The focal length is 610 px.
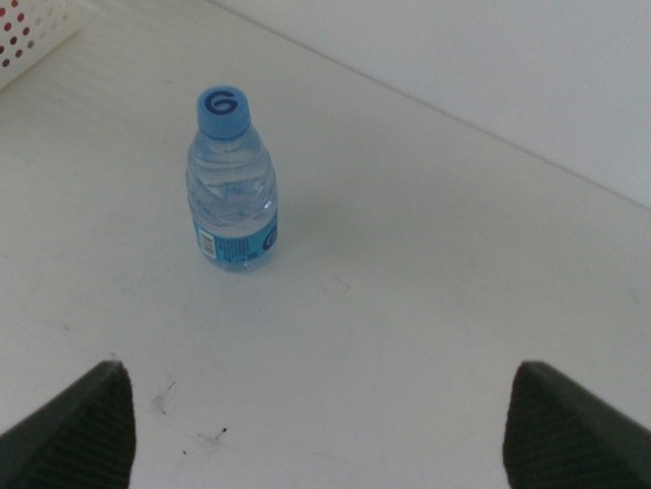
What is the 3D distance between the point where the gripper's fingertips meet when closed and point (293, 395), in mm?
344

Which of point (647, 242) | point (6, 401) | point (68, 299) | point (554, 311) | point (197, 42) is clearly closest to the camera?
point (6, 401)

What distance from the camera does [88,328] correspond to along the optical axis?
18.27 inches

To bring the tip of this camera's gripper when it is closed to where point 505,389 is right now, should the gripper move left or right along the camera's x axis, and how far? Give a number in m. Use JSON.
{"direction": "right", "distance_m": 0.134}

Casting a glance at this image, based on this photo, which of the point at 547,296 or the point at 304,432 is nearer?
the point at 304,432

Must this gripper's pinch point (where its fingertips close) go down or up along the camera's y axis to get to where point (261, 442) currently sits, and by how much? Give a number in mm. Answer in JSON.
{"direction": "down", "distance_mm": 108}

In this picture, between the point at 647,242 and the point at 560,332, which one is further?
the point at 647,242

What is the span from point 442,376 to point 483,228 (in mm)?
142

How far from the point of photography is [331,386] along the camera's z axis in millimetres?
459

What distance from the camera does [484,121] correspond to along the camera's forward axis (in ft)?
1.935

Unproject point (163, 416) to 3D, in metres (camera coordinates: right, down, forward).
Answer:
(-0.117, 0.123, 0.436)

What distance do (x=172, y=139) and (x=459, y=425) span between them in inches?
13.62

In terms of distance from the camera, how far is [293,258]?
0.511m

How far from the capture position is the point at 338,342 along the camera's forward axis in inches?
18.78

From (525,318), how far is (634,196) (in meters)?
0.163

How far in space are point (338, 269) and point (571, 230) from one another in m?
0.207

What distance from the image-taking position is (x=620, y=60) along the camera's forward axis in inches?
18.46

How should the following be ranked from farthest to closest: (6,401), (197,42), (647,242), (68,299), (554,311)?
1. (197,42)
2. (647,242)
3. (554,311)
4. (68,299)
5. (6,401)

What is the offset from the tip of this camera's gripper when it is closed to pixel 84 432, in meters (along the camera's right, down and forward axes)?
(-0.036, -0.003, -0.027)

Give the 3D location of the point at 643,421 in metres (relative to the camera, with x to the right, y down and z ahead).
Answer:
(0.231, 0.129, 0.464)

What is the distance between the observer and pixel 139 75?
1.947 feet

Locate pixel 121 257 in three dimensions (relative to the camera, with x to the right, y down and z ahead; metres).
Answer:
(-0.168, 0.011, 0.496)

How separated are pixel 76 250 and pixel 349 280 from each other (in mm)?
226

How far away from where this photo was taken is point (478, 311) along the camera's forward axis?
50.0cm

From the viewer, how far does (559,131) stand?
0.551 meters

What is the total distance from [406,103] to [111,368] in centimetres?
53.5

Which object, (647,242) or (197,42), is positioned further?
(197,42)
